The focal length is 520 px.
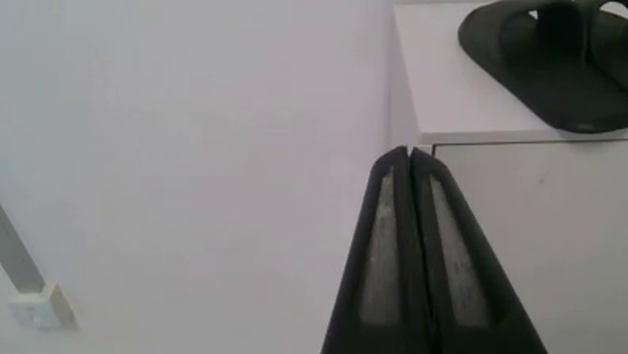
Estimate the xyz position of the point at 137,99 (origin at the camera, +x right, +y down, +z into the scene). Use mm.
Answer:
(-176, -78, 545)

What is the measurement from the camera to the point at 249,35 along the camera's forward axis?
503 mm

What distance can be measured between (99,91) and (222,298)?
314 millimetres

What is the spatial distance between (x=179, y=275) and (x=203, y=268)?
0.04 m

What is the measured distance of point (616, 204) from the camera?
312 mm

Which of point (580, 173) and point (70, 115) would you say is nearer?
point (580, 173)

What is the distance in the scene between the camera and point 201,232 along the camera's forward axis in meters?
0.64

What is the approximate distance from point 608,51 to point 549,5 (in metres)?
0.05

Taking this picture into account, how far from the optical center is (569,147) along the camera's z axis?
0.29 m

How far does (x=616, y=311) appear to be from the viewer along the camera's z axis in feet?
1.24

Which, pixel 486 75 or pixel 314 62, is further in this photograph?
pixel 314 62

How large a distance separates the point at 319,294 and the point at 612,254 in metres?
0.42

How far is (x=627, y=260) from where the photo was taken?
13.49 inches

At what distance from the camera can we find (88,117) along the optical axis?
21.97 inches

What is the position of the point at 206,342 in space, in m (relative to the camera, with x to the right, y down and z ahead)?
(-0.154, 0.239, 0.763)

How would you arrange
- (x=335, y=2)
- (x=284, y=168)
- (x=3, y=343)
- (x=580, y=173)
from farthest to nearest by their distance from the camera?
(x=3, y=343), (x=284, y=168), (x=335, y=2), (x=580, y=173)

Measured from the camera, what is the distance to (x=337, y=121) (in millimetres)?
547

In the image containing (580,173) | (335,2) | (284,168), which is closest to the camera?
(580,173)

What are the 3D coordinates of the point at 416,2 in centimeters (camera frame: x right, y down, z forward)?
(9.6, -16.3, 47.9)

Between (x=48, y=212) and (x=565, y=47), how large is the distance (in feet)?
1.89

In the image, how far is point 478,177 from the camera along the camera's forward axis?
299 mm

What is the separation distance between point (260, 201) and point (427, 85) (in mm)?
324

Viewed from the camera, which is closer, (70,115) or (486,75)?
(486,75)
